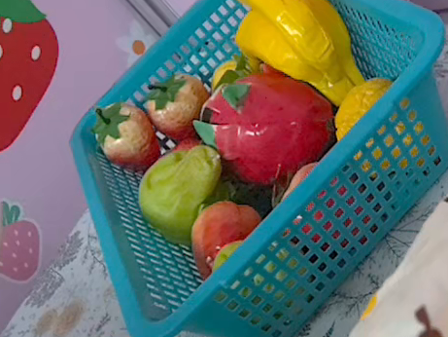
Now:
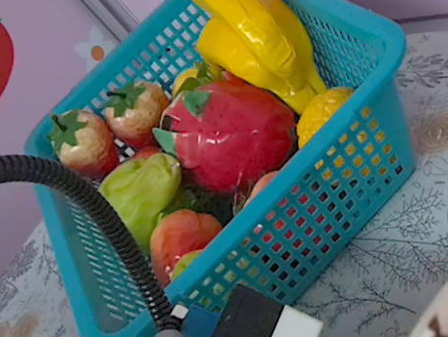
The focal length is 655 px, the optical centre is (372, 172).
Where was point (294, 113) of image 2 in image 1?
[332, 104]
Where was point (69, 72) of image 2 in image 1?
[112, 66]
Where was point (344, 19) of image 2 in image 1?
[381, 10]
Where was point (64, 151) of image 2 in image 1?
[108, 144]
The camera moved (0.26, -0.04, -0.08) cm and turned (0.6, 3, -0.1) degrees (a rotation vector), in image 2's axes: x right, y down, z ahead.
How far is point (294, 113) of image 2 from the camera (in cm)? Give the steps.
Match in image 1: (332, 104)
Lens distortion: small
Corrected for the turn = (332, 104) rotated by (-0.6, -3, 0.1) degrees = (298, 111)
Parallax in x = 298 − 294 = 4 px, too small to triangulate
Estimated depth ≈ 52.7 cm
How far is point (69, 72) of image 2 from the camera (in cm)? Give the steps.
Match in image 1: (112, 66)
Lens distortion: small, but non-square pixels can throw off triangulation
Estimated depth ≈ 83.9 cm
